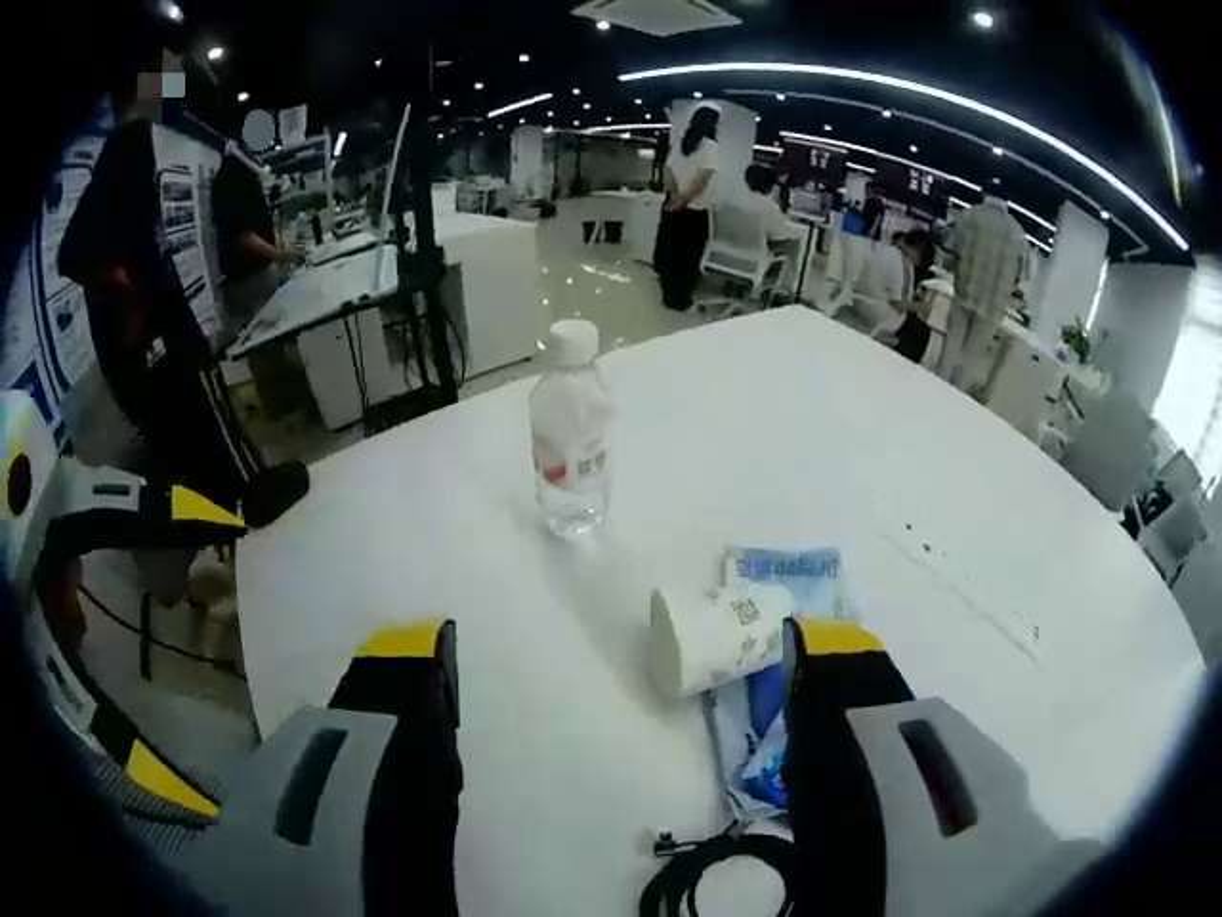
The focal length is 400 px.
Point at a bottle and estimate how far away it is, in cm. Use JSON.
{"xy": [571, 436], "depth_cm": 26.3}
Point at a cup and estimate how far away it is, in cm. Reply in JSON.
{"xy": [711, 637], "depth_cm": 20.0}
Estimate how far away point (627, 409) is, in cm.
48.4
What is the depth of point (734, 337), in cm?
68.9
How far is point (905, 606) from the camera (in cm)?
27.6
